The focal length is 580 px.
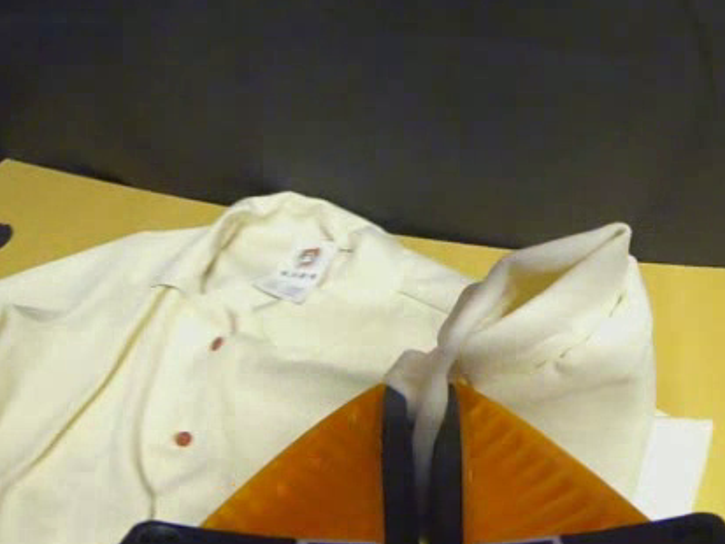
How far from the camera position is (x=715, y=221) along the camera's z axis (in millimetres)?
384

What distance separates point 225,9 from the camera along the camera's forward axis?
12.18 inches

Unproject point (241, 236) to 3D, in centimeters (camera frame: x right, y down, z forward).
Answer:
(-10.4, -3.2, 47.6)

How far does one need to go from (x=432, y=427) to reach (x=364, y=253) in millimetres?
322

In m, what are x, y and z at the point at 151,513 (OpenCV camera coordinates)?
(-0.132, 0.181, 0.309)

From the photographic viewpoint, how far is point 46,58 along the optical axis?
1.291 feet

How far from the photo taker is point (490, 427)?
0.125 metres

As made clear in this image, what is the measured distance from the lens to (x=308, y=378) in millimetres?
377

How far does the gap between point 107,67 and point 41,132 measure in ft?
0.621

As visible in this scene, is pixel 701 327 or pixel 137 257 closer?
pixel 701 327

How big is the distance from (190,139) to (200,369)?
0.218 metres

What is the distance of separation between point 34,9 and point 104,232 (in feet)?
0.869

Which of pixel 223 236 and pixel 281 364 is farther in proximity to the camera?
pixel 223 236

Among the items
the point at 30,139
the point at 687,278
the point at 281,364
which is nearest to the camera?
the point at 281,364

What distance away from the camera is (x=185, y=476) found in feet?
1.078

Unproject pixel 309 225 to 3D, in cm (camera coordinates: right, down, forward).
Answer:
(-4.5, -4.4, 47.4)

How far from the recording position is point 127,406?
36.7 cm

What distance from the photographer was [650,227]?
409 millimetres

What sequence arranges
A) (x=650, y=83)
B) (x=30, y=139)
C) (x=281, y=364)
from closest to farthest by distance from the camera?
(x=650, y=83), (x=281, y=364), (x=30, y=139)

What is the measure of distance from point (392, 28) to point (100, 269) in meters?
0.347

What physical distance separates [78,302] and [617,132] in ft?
1.468

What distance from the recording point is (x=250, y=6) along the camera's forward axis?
11.93 inches
